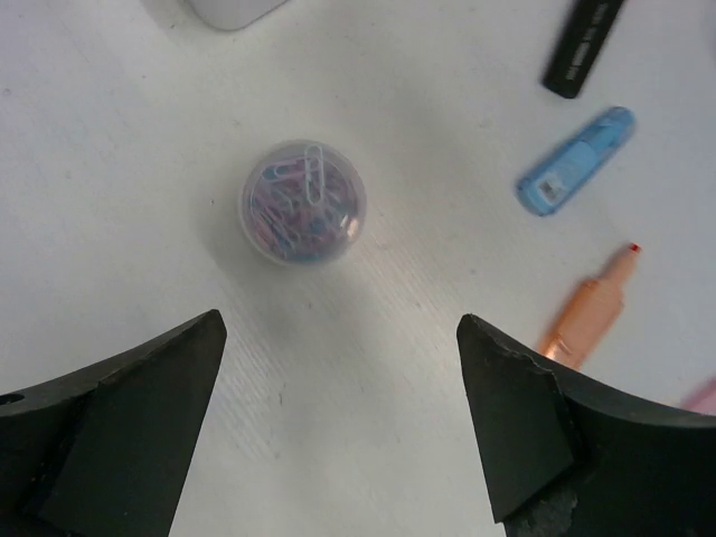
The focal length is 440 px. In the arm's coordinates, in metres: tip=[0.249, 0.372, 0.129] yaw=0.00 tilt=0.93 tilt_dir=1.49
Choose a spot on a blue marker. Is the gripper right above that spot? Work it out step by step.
Blue marker: at (575, 162)
Where the gripper would land: (329, 309)
Error right in the picture ≈ 0.144 m
Error up in the picture ≈ 0.087 m
Picture right, in the arm's axes = (cos(yaw), sin(yaw)) = (cos(0.00), sin(0.00)) = (1.000, 0.000)
Picture up, in the arm's axes = (-sin(yaw), cos(yaw)) = (0.000, 1.000)
Move = error right · picture right + error up · picture up = 0.144 · (1.000, 0.000) + 0.087 · (0.000, 1.000) = (0.144, 0.087) m
New position = tip + move = (0.249, 0.372) + (0.144, 0.087) = (0.393, 0.459) m
Distance to move = √(0.144² + 0.087²) = 0.168 m
Lined up (within 0.02 m)? 0.168 ≥ 0.02, so no
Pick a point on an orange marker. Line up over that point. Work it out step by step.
Orange marker: at (587, 311)
Where the gripper would land: (329, 309)
Error right in the picture ≈ 0.154 m
Error up in the picture ≈ 0.000 m
Picture right, in the arm's axes = (cos(yaw), sin(yaw)) = (cos(0.00), sin(0.00)) = (1.000, 0.000)
Picture up, in the arm's axes = (-sin(yaw), cos(yaw)) = (0.000, 1.000)
Move = error right · picture right + error up · picture up = 0.154 · (1.000, 0.000) + 0.000 · (0.000, 1.000) = (0.154, 0.000) m
New position = tip + move = (0.249, 0.372) + (0.154, 0.000) = (0.403, 0.372) m
Distance to move = √(0.154² + 0.000²) = 0.154 m
Lined up before the move (within 0.02 m)? 0.154 ≥ 0.02, so no
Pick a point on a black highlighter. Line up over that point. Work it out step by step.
Black highlighter: at (584, 44)
Where the gripper would land: (329, 309)
Error right in the picture ≈ 0.148 m
Error up in the picture ≈ 0.157 m
Picture right, in the arm's axes = (cos(yaw), sin(yaw)) = (cos(0.00), sin(0.00)) = (1.000, 0.000)
Picture up, in the arm's axes = (-sin(yaw), cos(yaw)) = (0.000, 1.000)
Move = error right · picture right + error up · picture up = 0.148 · (1.000, 0.000) + 0.157 · (0.000, 1.000) = (0.148, 0.157) m
New position = tip + move = (0.249, 0.372) + (0.148, 0.157) = (0.397, 0.529) m
Distance to move = √(0.148² + 0.157²) = 0.216 m
Lined up before the move (within 0.02 m)? 0.216 ≥ 0.02, so no
